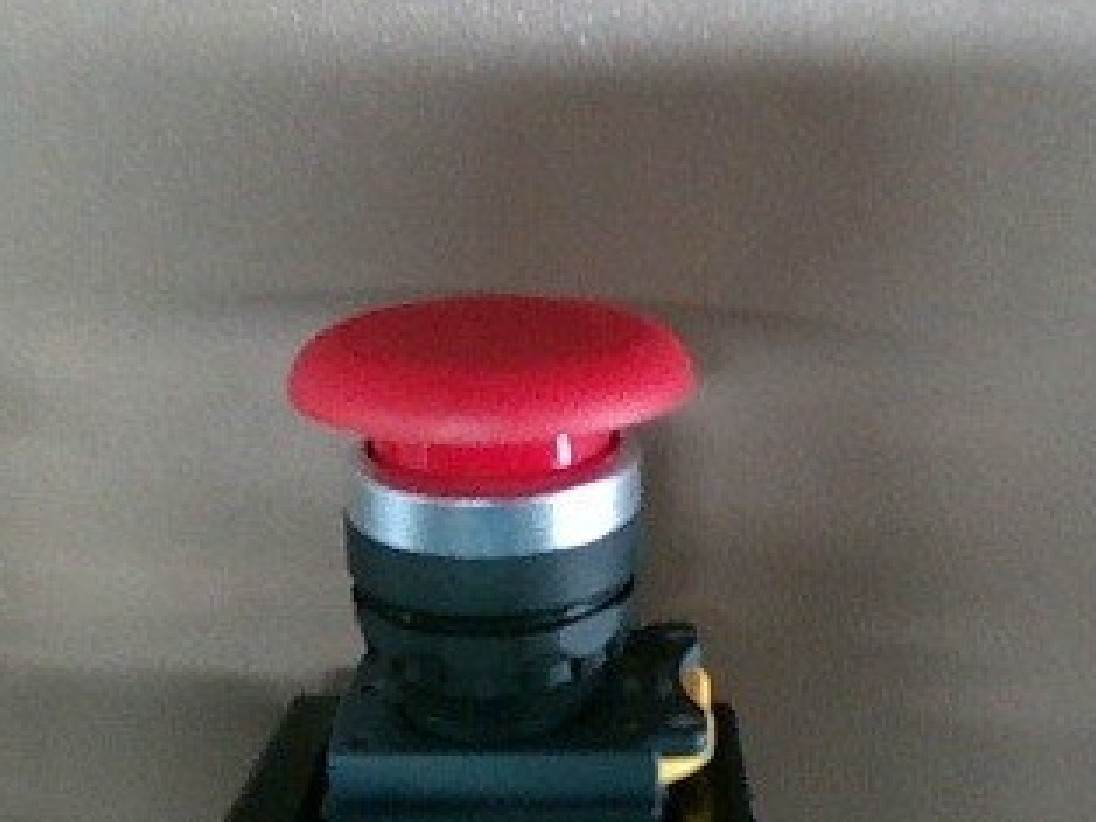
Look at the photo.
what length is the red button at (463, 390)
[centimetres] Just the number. 3.9
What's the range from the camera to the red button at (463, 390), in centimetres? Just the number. 12.7
